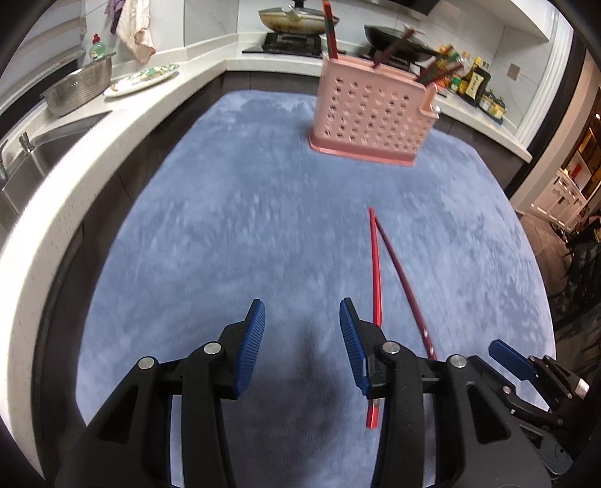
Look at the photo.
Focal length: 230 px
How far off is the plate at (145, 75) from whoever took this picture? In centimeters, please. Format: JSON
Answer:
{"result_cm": 37.6}
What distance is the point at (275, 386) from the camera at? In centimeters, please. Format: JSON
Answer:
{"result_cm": 15.8}
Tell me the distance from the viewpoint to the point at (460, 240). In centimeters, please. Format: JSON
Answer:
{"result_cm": 27.2}
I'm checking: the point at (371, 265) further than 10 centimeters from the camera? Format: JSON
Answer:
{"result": true}
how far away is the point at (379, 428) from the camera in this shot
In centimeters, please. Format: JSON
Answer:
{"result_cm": 14.2}
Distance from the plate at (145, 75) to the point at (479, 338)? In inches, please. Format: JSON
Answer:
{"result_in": 33.3}
